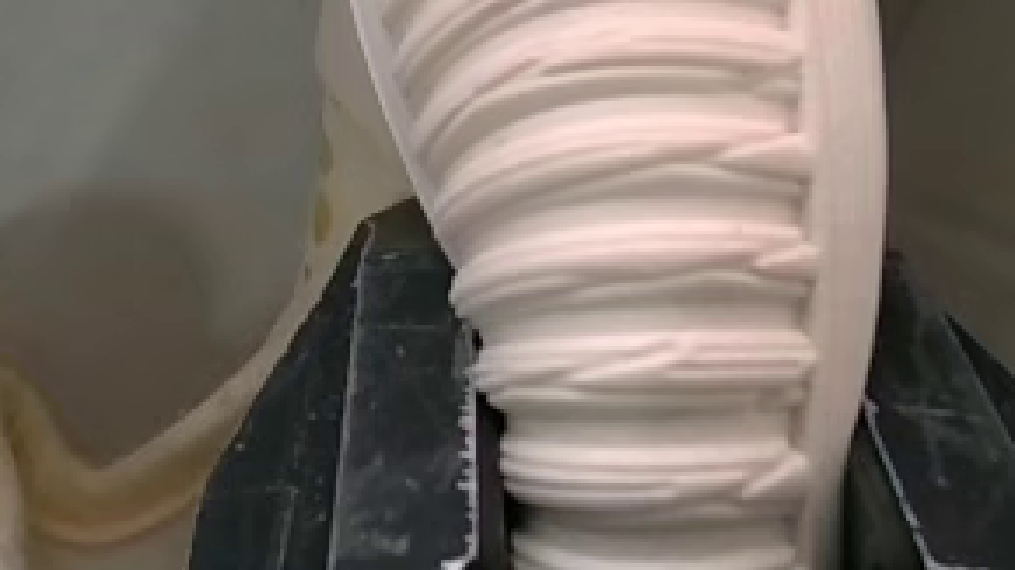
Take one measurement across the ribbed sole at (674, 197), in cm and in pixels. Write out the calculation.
True size ≈ 2.2 cm
Edges: (450, 253), (884, 145)
Apparent size = √((884 − 450)² + (253 − 145)²) = 447 px
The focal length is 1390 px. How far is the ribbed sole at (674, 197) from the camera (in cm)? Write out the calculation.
Depth = focal length × true size ÷ apparent size = 1390 × 2.2 ÷ 447 = 6.8 cm
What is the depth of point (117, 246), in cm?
18.1
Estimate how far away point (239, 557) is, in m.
0.063
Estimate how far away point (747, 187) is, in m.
0.065
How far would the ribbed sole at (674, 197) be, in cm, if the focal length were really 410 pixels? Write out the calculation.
Depth = focal length × true size ÷ apparent size = 410 × 2.2 ÷ 447 = 2.0 cm
